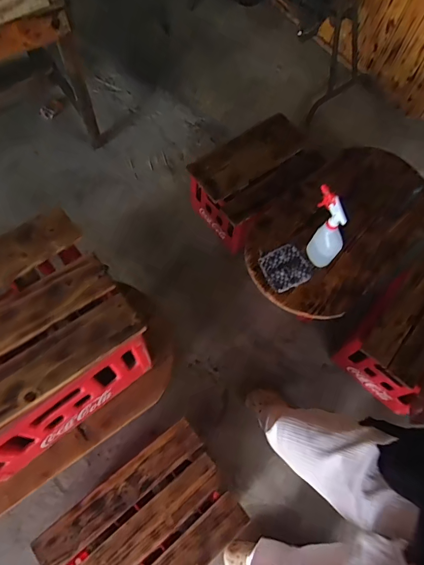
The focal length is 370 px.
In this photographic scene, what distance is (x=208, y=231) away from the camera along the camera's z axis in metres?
1.593

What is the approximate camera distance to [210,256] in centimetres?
159.4

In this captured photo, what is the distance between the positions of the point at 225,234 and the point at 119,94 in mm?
931

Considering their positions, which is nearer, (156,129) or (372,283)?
(372,283)

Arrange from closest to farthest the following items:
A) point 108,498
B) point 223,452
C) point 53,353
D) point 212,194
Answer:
point 53,353 → point 108,498 → point 223,452 → point 212,194

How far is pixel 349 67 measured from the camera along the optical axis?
190.5cm

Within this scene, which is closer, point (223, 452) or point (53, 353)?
point (53, 353)

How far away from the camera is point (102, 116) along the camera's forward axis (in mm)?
1649

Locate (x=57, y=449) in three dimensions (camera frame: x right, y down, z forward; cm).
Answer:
(-35.3, 38.3, 84.0)

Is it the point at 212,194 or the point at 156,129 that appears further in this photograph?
the point at 156,129

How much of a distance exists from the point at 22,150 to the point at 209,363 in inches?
47.28

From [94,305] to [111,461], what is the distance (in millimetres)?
702

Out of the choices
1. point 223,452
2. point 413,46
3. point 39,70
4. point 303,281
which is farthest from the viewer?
point 413,46

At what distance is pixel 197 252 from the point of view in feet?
5.196

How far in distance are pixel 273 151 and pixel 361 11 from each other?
1098mm

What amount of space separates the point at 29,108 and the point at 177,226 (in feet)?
2.526

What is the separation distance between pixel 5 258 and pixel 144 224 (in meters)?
0.868

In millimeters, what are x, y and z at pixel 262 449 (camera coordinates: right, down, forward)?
(162, 539, 1186)

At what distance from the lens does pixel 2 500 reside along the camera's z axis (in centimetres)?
76.8

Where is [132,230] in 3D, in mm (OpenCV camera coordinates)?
(-327, -213, 1518)

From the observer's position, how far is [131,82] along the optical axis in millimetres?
1771

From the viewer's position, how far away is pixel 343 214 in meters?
0.889

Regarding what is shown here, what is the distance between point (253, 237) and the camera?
3.862ft
